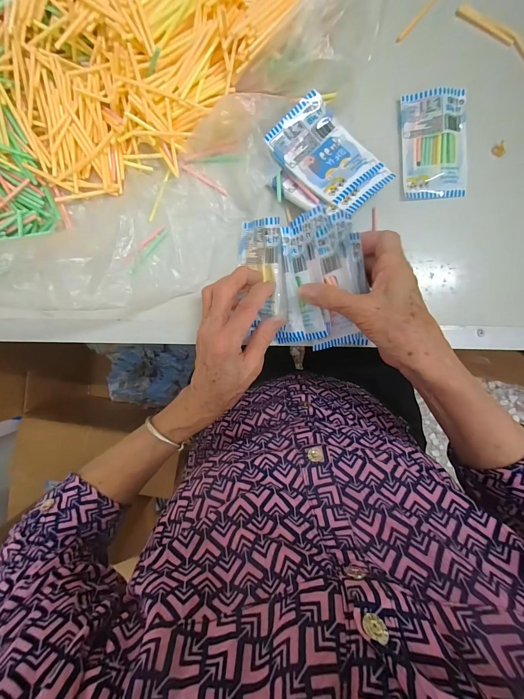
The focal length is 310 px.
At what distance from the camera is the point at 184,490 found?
272mm

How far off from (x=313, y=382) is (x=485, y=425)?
7.56 inches

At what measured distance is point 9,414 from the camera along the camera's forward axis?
0.702 metres

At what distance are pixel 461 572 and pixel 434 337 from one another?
145 mm

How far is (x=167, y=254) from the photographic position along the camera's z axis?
1.092 ft

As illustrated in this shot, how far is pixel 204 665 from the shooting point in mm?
147

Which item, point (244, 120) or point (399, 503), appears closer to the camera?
point (399, 503)

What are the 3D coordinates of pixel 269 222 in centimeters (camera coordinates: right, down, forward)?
(0.7, -11.8, 28.9)

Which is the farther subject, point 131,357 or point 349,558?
point 131,357

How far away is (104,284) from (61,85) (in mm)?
210

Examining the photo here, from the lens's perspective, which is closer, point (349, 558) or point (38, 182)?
point (349, 558)

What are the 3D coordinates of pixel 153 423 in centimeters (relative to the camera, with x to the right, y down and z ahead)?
(-10.7, 7.3, 30.6)

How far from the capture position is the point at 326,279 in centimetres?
28.0

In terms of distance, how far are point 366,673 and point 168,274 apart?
1.081 ft

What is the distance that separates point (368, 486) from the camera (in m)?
0.241

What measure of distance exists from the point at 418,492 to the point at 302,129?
1.134 ft

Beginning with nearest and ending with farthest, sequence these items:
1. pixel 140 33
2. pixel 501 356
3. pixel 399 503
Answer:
pixel 399 503 → pixel 140 33 → pixel 501 356

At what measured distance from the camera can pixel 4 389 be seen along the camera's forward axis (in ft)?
2.244

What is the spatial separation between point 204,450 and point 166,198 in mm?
288

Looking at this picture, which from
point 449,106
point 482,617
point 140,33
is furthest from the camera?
point 449,106

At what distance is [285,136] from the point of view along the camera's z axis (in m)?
0.312

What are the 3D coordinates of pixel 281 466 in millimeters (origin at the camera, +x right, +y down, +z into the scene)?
(17, 97, 258)

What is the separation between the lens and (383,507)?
0.722 ft
